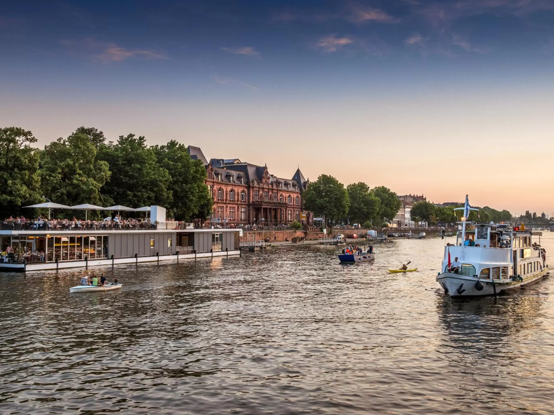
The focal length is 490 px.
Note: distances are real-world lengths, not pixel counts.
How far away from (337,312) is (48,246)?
1862 inches

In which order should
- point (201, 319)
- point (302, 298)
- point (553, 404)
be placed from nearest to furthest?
1. point (553, 404)
2. point (201, 319)
3. point (302, 298)

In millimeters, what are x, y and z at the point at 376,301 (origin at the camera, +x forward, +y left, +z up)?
(47881, -9777, -9286)

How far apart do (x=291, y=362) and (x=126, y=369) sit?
898 centimetres

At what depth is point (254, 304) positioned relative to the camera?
1797 inches

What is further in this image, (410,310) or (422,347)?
(410,310)

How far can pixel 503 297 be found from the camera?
50.9 metres

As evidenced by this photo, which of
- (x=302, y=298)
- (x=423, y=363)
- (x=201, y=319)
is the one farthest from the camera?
(x=302, y=298)

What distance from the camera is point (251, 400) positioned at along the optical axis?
21.9m

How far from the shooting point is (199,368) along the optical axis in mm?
26401

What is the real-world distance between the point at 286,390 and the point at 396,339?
1220 centimetres

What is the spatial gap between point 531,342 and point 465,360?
7.36 m

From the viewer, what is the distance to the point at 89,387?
76.4ft

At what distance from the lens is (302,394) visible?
74.3ft

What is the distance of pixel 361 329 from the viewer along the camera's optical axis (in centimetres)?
3569

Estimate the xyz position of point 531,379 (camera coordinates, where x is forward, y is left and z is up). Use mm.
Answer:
(25103, -13087, -8885)

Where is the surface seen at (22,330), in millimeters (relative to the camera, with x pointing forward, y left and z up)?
(33640, 17595, -8526)

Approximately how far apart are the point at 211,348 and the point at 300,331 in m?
7.28

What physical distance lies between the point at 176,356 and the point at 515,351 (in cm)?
2067

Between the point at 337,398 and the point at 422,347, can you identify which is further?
the point at 422,347

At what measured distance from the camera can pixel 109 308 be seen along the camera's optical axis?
42.0 meters

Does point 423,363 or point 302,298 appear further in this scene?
point 302,298

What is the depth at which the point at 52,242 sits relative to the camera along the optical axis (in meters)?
70.3
